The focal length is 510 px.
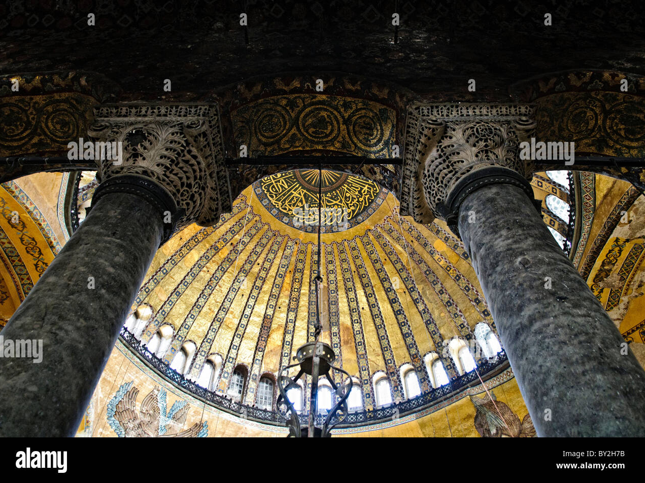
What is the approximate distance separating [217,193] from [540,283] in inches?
145

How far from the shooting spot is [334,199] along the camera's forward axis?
13205 mm

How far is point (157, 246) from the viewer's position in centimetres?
469

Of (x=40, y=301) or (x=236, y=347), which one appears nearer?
(x=40, y=301)

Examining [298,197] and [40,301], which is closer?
[40,301]

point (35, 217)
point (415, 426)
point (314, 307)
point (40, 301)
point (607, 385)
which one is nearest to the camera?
point (607, 385)

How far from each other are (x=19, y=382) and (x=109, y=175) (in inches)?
96.0

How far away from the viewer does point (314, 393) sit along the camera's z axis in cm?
479

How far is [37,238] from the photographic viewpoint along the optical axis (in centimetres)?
919

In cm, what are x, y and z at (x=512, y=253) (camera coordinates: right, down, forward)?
(140, 9, 376)

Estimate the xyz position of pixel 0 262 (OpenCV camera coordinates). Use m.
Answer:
(-5.81, 0.38, 9.16)

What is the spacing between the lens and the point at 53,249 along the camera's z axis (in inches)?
362

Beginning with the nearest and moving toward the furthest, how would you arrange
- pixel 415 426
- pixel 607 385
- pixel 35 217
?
1. pixel 607 385
2. pixel 35 217
3. pixel 415 426

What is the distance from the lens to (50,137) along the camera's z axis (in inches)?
239

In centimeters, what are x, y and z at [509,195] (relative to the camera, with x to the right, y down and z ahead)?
(159, -39, 436)

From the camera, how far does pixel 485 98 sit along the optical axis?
219 inches

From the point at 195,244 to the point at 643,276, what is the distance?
923cm

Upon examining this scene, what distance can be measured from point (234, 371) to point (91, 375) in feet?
30.1

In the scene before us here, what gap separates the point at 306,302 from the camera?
42.9ft

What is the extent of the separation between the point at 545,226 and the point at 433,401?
7932 millimetres

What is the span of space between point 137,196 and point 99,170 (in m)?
0.81

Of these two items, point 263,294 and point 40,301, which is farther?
point 263,294

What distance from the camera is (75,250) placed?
12.9 ft
